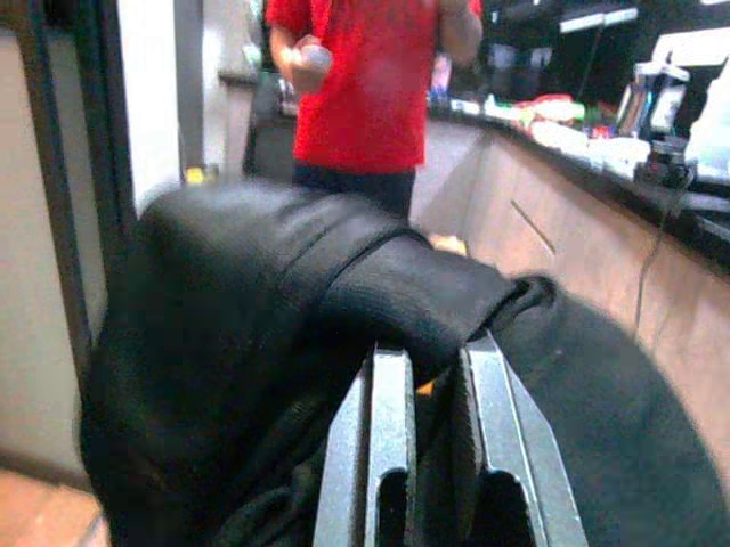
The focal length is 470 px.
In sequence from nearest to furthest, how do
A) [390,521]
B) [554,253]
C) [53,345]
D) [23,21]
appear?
1. [390,521]
2. [23,21]
3. [53,345]
4. [554,253]

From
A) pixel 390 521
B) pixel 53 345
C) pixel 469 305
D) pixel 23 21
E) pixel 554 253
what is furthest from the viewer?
pixel 554 253

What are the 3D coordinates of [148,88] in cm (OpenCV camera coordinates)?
(-39.1, -32.7, 82.4)

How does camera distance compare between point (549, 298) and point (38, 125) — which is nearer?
point (549, 298)

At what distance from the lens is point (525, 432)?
0.073 metres

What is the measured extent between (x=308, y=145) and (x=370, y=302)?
1.037 metres

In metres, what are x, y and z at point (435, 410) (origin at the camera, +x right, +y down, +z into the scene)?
(0.013, 0.027, 0.091)

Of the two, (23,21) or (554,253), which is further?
(554,253)

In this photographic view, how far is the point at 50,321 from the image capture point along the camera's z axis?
798 mm

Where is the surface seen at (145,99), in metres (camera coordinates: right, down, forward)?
(-0.394, -0.304, 0.816)

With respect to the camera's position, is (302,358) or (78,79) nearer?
(302,358)

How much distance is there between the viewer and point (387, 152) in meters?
1.082

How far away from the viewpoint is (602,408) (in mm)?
102

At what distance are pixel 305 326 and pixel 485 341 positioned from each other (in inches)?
1.48

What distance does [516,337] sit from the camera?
10.9 centimetres

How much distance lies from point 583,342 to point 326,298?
0.064 meters

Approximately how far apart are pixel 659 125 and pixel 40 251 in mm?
1532

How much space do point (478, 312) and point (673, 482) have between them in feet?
0.171

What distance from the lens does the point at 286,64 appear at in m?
1.004

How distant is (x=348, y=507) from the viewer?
64 millimetres

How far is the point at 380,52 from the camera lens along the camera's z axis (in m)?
0.984

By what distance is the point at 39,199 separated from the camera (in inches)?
27.88
